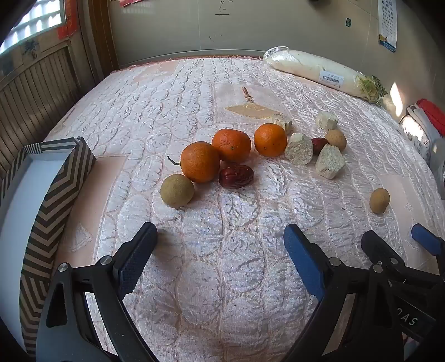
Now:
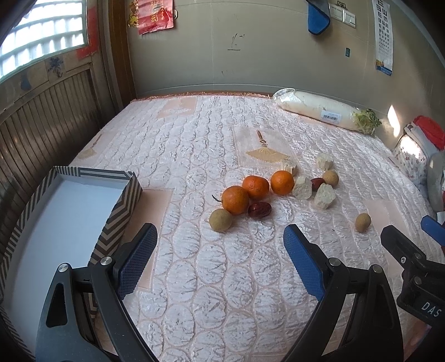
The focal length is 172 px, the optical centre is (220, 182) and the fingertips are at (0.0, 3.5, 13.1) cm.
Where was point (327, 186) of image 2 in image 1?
[333, 149]
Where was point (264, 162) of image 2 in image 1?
[248, 118]
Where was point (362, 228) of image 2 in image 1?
[379, 208]
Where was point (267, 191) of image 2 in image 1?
[249, 150]
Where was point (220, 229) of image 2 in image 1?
[175, 203]
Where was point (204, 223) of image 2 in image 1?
[158, 195]
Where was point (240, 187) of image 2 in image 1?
[208, 144]
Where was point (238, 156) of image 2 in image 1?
[215, 112]
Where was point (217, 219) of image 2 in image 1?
[168, 188]
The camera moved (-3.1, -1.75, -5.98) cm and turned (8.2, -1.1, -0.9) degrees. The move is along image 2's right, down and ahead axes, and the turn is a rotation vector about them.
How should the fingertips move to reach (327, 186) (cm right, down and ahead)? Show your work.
Same point in image 1: (333, 149)
Lens distortion: too large to triangulate
Depth by eye ≈ 20.6 cm
Right of the camera ≈ 15.0 cm
Down from the camera ≈ 0.7 cm
From the fingertips = (right, down, depth) - fingertips = (15.0, 0.7, 20.6) - (0.0, 3.5, 13.1) = (15.0, -2.8, 7.5) cm
Between the fingers? no
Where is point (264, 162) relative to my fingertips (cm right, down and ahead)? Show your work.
Same point in image 1: (248, 118)
Lens distortion: too large to triangulate
Depth by eye ≈ 27.1 cm
Right of the camera ≈ 7.2 cm
Down from the camera ≈ -3.2 cm
From the fingertips = (right, down, depth) - fingertips = (7.2, -3.2, 27.1) - (0.0, 3.5, 13.1) = (7.2, -6.7, 14.0) cm
Between the fingers? no
